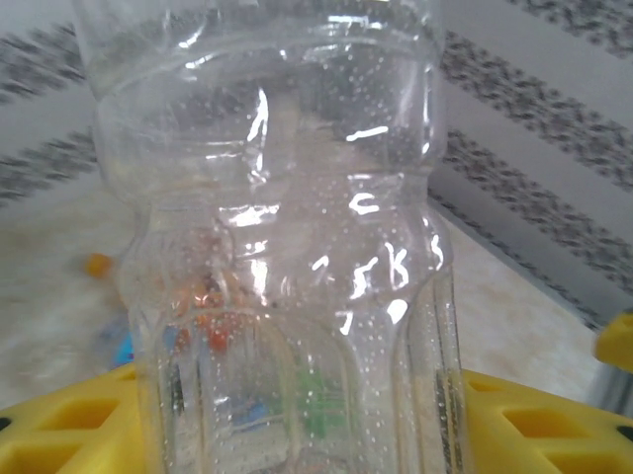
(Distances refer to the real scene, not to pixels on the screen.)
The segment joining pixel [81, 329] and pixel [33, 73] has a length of 29.7 cm.
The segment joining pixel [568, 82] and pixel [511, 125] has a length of 9.5 cm.
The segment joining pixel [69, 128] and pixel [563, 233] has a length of 74.8 cm.
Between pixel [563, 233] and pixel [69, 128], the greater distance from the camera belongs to pixel [563, 233].
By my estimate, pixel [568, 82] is 52.2 cm from the camera.
